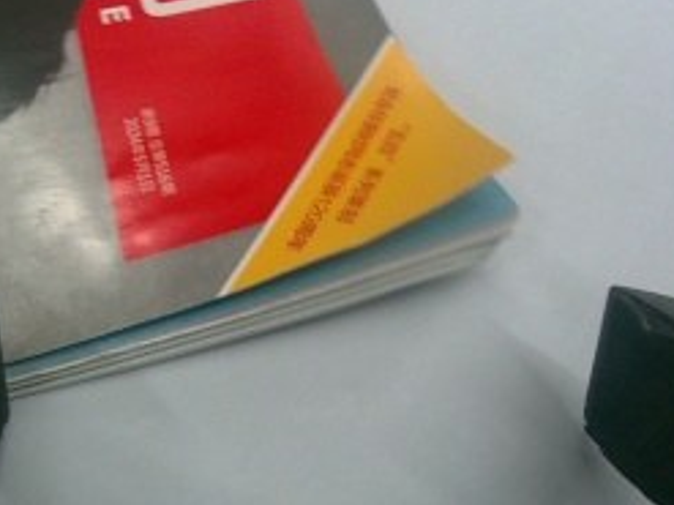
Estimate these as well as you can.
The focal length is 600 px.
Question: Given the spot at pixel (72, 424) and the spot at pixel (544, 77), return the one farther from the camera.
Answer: the spot at pixel (544, 77)

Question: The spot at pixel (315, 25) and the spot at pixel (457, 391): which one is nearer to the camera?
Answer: the spot at pixel (457, 391)

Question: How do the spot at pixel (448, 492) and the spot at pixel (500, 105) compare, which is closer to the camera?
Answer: the spot at pixel (448, 492)

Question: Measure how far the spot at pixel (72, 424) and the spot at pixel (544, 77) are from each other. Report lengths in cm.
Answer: 12.4 centimeters

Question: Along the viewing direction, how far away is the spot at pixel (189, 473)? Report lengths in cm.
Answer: 9.5 centimeters

